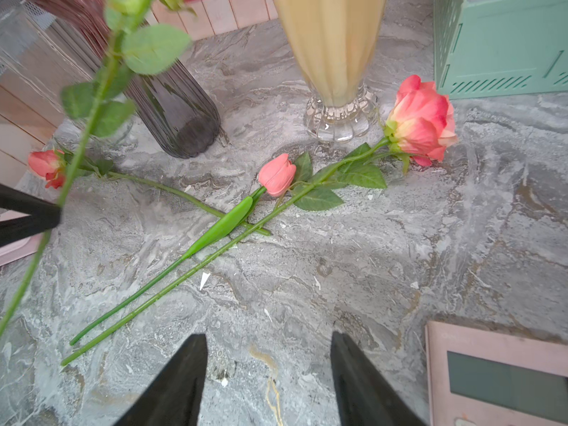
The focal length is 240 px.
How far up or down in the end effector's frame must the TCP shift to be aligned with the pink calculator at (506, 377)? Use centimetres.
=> Down by 6.9 cm.
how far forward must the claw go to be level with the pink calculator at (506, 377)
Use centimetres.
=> 3.0 cm.
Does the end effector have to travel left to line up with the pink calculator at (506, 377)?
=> Nope.
